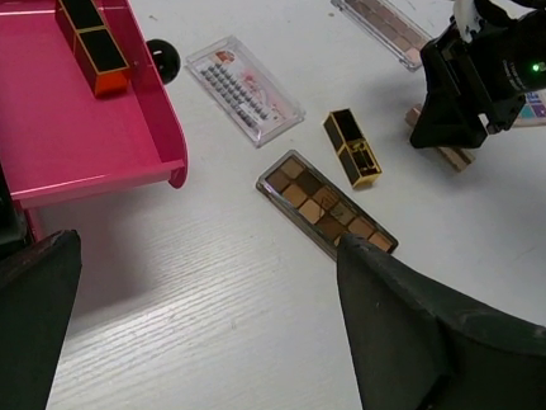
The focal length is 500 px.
**Question:** Estimate the distance that separates the point at x=101, y=70 and the point at x=378, y=183. Use centimeters. Return JSON.
**Answer:** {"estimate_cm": 29}

**Question:** Say the depth of the point at x=152, y=205. Use centimeters. Return JSON.
**Answer:** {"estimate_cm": 42}

**Question:** i need the depth for the point at x=101, y=70
Use centimeters. Return JSON.
**Answer:** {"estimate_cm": 30}

**Question:** Guess how far the point at x=260, y=230 is from the lens. Use centimeters. Return JSON.
**Answer:** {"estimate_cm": 44}

**Question:** Let me know the depth of the point at x=533, y=183. Use centimeters. Return JSON.
**Answer:** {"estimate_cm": 54}

**Question:** i need the depth for the point at x=378, y=183
Use centimeters. Return JSON.
**Answer:** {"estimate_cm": 49}

**Question:** Which is nearer in depth, the point at x=113, y=311 or the point at x=404, y=401? Return JSON.
**Answer:** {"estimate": "point at x=404, y=401"}

